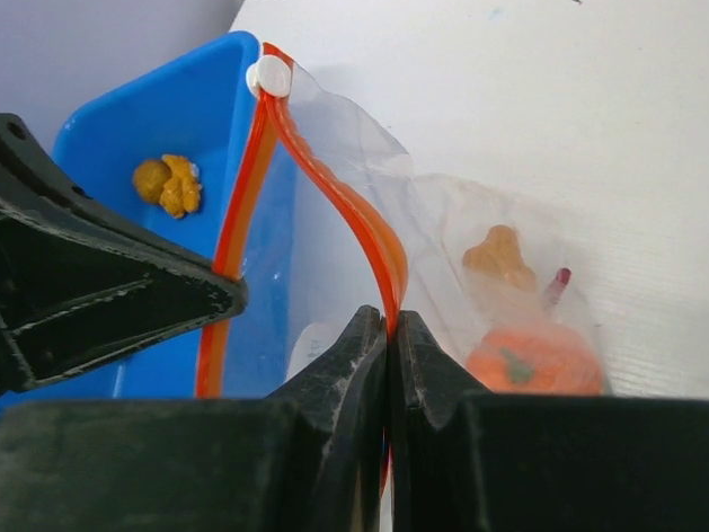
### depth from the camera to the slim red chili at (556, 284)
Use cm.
37.5

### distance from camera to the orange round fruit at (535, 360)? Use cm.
35.4

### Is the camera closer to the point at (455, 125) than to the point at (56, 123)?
yes

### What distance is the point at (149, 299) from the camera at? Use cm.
19.8

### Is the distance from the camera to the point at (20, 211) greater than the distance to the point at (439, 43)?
no

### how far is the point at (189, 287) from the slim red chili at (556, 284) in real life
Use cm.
28.7

